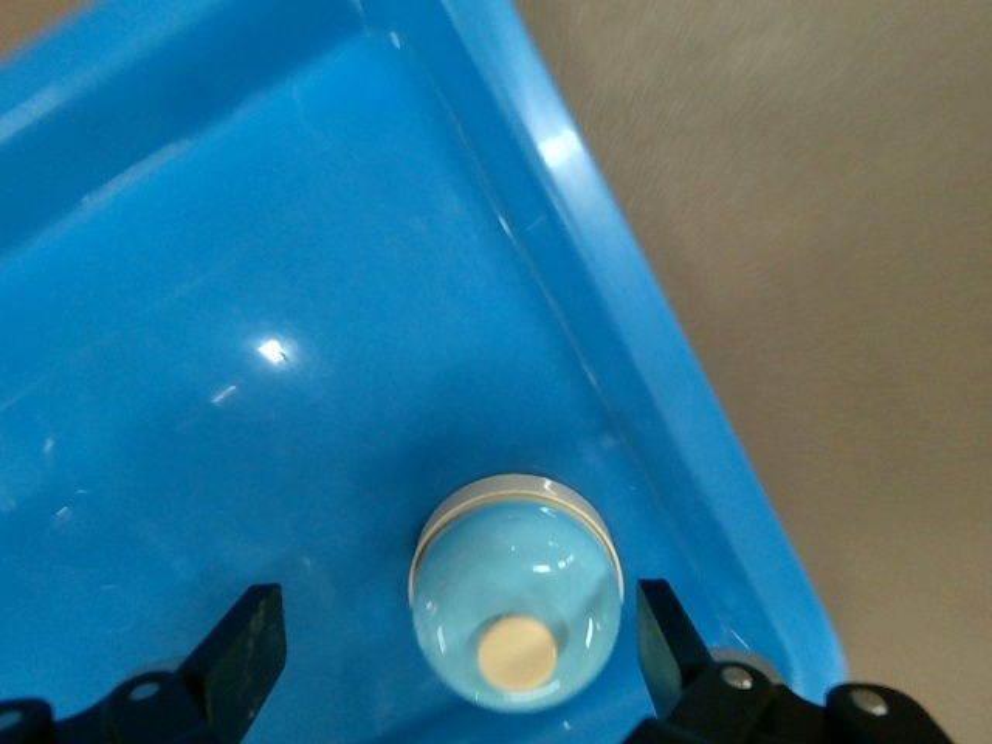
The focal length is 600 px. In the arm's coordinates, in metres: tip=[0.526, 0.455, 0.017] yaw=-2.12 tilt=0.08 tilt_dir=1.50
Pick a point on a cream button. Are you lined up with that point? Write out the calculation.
Cream button: pixel (518, 650)
Where the gripper would land: (460, 592)
Gap right in the picture ~ 0.016 m
Gap up in the picture ~ -0.008 m
Picture right, in the arm's axes = (cos(yaw), sin(yaw)) = (cos(-2.12), sin(-2.12)) = (-0.522, -0.853)
Picture up, in the arm's axes = (-sin(yaw), cos(yaw)) = (0.853, -0.522)
Move = gap right * picture right + gap up * picture up = 0.016 * (-0.522, -0.853) + (-0.008) * (0.853, -0.522) = (-0.015, -0.009) m
New position = tip + move = (0.526, 0.455) + (-0.015, -0.009) = (0.511, 0.446) m
Length of the move = sqrt((-0.015)**2 + (-0.009)**2) = 0.017 m
Lined up (within 0.02 m)? 0.017 < 0.02, so yes
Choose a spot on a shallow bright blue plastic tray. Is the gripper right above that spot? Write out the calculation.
Shallow bright blue plastic tray: pixel (357, 186)
Where the gripper would land: (460, 592)
Gap right in the picture ~ -0.028 m
Gap up in the picture ~ 0.111 m
Picture right, in the arm's axes = (cos(yaw), sin(yaw)) = (cos(-2.12), sin(-2.12)) = (-0.522, -0.853)
Picture up, in the arm's axes = (-sin(yaw), cos(yaw)) = (0.853, -0.522)
Move = gap right * picture right + gap up * picture up = -0.028 * (-0.522, -0.853) + 0.111 * (0.853, -0.522) = (0.109, -0.034) m
New position = tip + move = (0.526, 0.455) + (0.109, -0.034) = (0.635, 0.421) m
Length of the move = sqrt(0.109**2 + (-0.034)**2) = 0.114 m
Lined up (within 0.02 m)? 0.114 >= 0.02, so no
